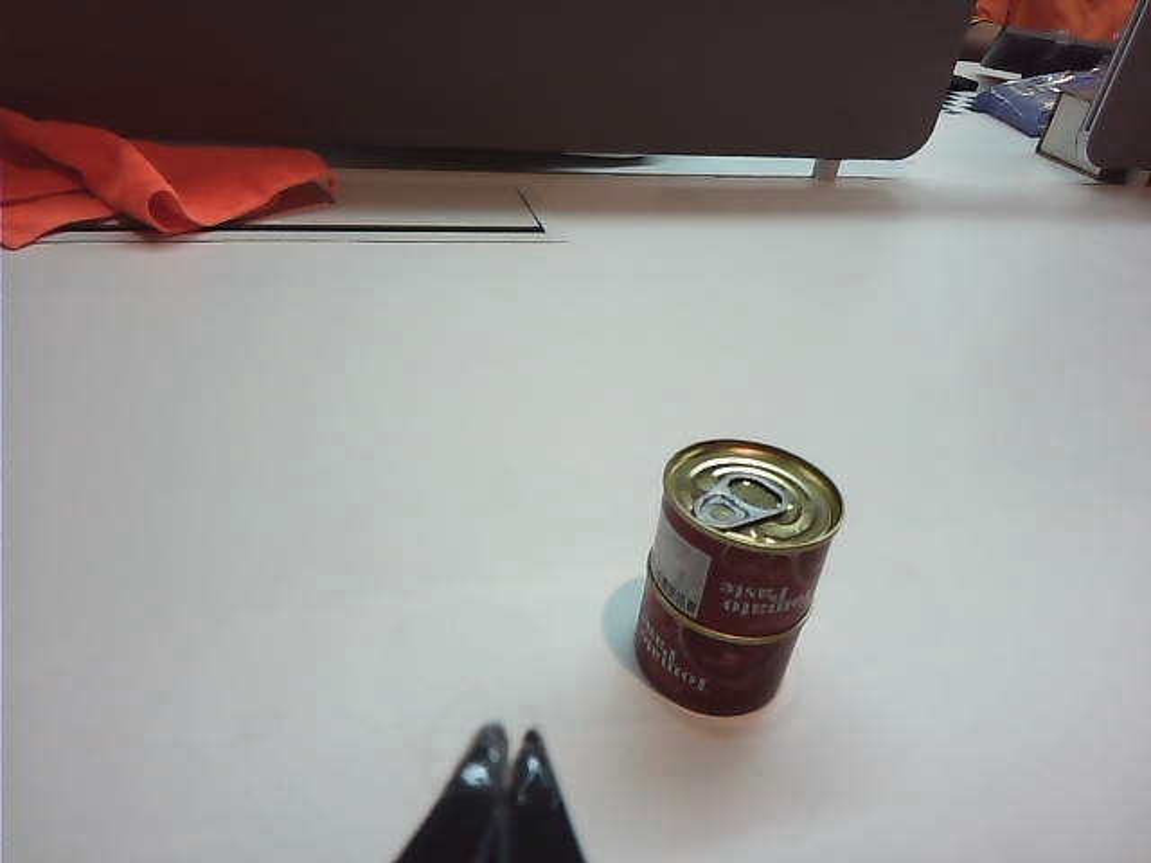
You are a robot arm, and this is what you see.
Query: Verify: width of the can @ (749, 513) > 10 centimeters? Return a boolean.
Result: False
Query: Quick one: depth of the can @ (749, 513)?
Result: 24.1 centimeters.
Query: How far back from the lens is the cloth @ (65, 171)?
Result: 55.0 centimeters.
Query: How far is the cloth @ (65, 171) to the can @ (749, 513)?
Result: 54.4 centimeters.
